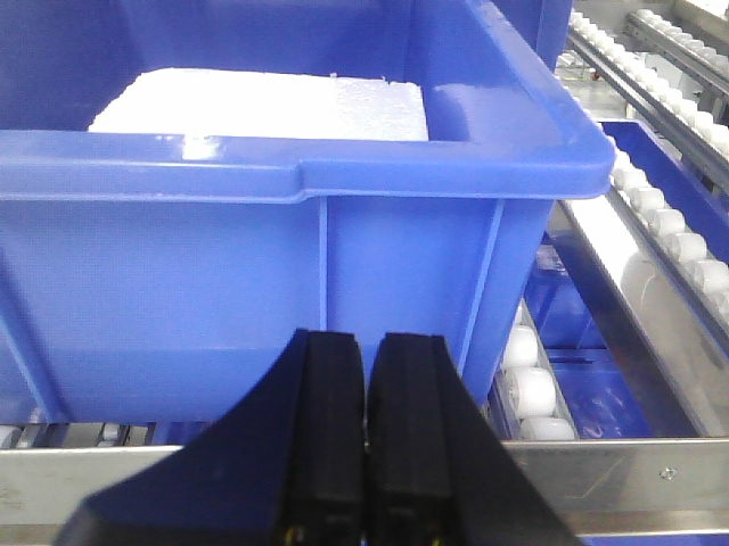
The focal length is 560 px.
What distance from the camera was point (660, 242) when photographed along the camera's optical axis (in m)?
0.433

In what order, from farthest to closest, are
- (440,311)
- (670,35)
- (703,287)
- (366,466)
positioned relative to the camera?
(670,35) > (703,287) > (440,311) > (366,466)

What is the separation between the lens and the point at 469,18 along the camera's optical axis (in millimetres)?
354

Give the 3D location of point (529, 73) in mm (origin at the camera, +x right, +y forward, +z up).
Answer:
(81, 259, 80)

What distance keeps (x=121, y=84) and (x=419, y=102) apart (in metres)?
0.313

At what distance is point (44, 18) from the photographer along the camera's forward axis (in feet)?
1.407

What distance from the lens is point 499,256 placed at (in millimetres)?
241

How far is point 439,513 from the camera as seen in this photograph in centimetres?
7.4

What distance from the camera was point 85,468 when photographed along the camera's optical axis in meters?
0.274

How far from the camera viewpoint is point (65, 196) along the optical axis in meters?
0.187

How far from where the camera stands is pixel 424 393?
96 millimetres

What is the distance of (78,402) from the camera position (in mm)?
294

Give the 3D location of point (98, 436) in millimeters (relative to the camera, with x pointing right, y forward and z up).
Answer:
(-136, 304, -101)

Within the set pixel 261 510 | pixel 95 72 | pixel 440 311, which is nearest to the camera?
pixel 261 510

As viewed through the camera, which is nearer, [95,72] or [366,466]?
[366,466]

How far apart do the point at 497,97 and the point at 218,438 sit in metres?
0.247

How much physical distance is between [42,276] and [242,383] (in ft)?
0.350

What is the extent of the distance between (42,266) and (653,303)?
383mm

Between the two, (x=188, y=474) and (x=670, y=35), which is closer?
(x=188, y=474)

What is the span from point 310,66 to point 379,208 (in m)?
0.454

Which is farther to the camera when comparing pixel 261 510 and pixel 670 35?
pixel 670 35

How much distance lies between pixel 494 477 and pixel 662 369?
342mm

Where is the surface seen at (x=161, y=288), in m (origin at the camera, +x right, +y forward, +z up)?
(-0.083, 0.245, -0.018)
